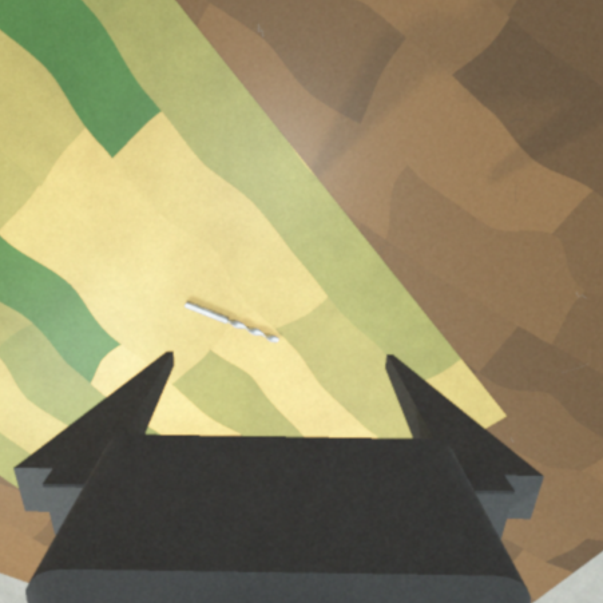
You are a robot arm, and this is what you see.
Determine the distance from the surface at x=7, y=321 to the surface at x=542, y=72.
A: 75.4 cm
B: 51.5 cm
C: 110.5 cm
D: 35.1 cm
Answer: D
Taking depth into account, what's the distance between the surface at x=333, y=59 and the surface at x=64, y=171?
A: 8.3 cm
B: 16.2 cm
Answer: B
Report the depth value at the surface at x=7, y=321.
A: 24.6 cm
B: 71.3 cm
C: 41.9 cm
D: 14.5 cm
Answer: A
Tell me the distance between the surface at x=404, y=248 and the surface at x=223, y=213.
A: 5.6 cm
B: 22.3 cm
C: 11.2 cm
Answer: C
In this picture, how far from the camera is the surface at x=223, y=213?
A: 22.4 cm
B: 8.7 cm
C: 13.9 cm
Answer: A
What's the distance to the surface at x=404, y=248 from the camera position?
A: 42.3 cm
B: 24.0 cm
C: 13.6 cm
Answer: B
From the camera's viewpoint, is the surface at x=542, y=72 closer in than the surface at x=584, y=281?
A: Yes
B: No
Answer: A
